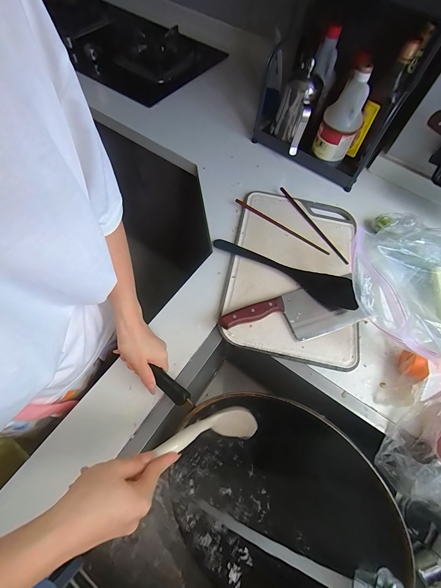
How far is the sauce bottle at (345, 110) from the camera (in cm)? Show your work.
Edges: (369, 58), (319, 159)
True size ≈ 25.1 cm
Size in pixels = √((369 - 319)² + (159 - 58)²) = 113 px
Focal length ≈ 270 px
Depth = focal length · true size / size in pixels = 270 · 25.1 / 113 = 60.0 cm
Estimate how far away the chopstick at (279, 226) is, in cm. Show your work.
Edges: (235, 200), (329, 255)
True size ≈ 24.8 cm
Size in pixels = √((329 - 235)² + (255 - 200)²) = 109 px
Depth = focal length · true size / size in pixels = 270 · 24.8 / 109 = 61.4 cm
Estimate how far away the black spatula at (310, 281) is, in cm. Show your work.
Edges: (214, 247), (353, 289)
True size ≈ 29.0 cm
Size in pixels = √((353 - 214)² + (289 - 247)²) = 145 px
Depth = focal length · true size / size in pixels = 270 · 29.0 / 145 = 54.0 cm
